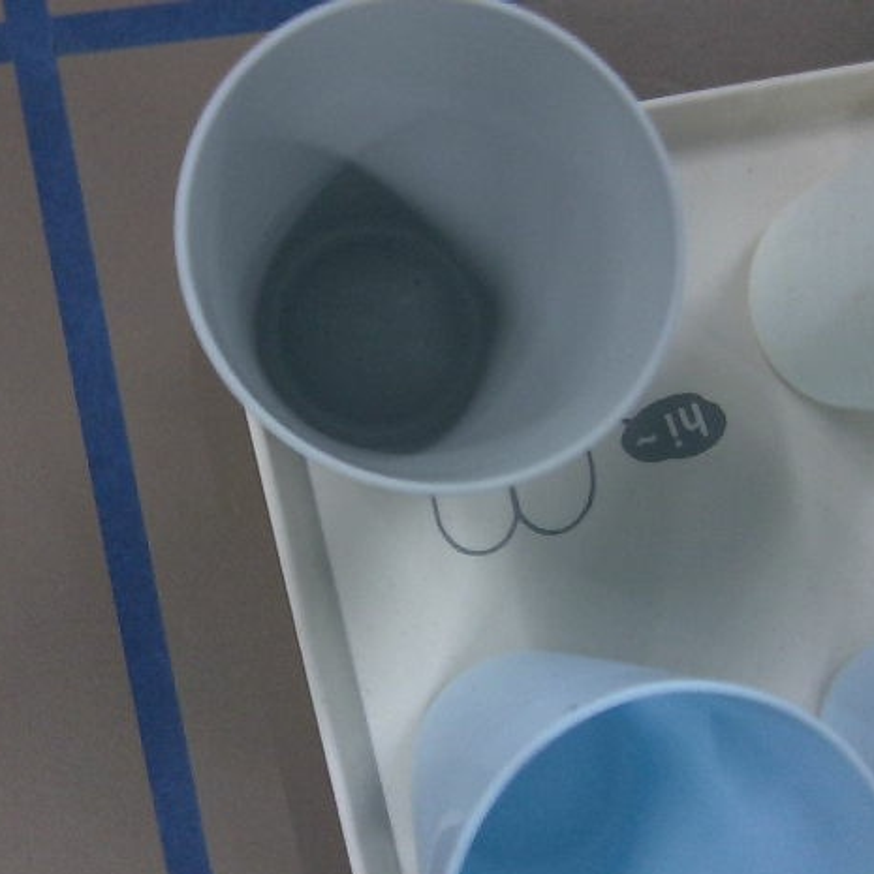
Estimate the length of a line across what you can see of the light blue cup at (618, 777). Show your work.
Real size ~ 8.3 cm
Edge pixels: (416, 777), (873, 777)
Size in the image = 873 - 416 = 457 px
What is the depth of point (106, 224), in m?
0.21
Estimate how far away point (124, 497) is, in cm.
20.4
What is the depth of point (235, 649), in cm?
20.5
